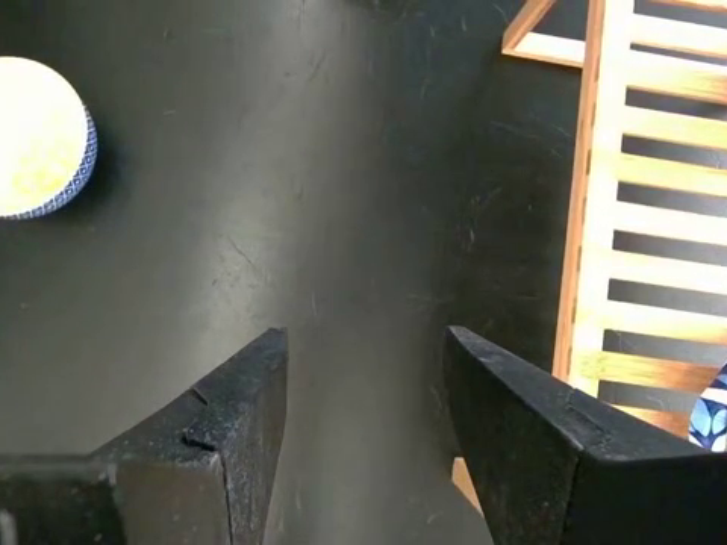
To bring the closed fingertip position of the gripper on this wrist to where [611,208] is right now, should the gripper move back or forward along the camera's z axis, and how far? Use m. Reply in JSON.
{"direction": "forward", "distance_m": 0.166}

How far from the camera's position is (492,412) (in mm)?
83

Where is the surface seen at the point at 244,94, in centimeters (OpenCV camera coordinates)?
(-10.5, -15.7, 43.1)

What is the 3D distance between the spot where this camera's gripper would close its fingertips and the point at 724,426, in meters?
0.15

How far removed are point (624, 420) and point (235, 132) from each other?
0.41m

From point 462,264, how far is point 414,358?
0.09m

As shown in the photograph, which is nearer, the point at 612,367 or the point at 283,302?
the point at 612,367

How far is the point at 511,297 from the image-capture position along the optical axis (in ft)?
1.46

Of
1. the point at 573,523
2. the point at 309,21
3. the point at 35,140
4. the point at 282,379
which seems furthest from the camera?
the point at 309,21

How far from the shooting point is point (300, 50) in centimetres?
44.1

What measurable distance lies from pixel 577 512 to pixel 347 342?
0.36 meters

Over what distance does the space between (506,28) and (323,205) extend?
24.1 centimetres

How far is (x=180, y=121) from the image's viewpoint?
1.384 ft

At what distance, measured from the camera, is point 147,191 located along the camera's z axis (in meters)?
0.41

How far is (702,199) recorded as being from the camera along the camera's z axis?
47.2 centimetres

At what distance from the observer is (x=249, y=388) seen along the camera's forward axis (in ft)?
0.25

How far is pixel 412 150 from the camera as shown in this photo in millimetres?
445

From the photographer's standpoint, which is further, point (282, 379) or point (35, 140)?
point (35, 140)

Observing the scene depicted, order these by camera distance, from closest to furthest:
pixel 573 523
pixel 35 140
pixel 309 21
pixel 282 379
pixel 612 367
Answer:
pixel 573 523 → pixel 282 379 → pixel 612 367 → pixel 35 140 → pixel 309 21

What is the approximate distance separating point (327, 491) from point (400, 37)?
15.94 inches

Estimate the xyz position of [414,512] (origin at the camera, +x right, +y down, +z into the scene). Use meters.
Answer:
(0.042, 0.202, 0.417)

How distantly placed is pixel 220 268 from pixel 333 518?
0.752ft

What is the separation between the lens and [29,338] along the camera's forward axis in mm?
390

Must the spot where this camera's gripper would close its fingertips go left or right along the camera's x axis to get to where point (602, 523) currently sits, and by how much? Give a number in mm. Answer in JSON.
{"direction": "right", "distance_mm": 23}

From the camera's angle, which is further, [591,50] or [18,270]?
[18,270]

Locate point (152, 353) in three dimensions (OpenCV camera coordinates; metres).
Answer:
(-0.176, 0.068, 0.402)

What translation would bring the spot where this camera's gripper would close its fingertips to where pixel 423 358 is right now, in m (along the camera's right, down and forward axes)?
(0.047, 0.055, 0.320)
